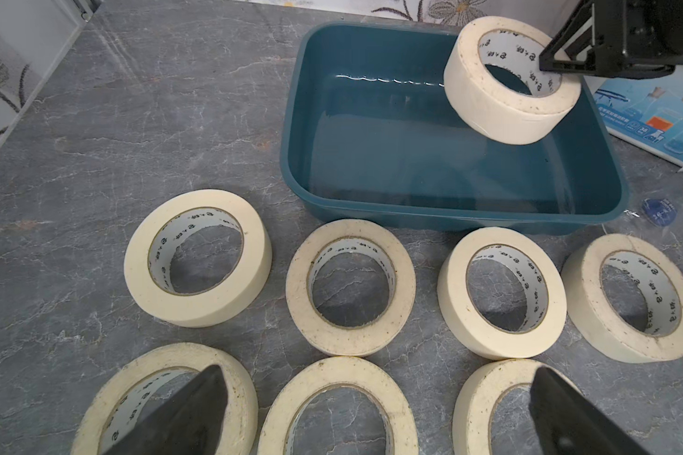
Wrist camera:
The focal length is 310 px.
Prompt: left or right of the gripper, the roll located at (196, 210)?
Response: left

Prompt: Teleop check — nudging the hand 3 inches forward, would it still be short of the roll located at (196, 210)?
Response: Yes.

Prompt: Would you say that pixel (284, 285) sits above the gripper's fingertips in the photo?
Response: Yes.

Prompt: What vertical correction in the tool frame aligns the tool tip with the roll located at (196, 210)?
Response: 2.0 inches down.

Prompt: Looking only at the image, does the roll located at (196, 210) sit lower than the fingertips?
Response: No.

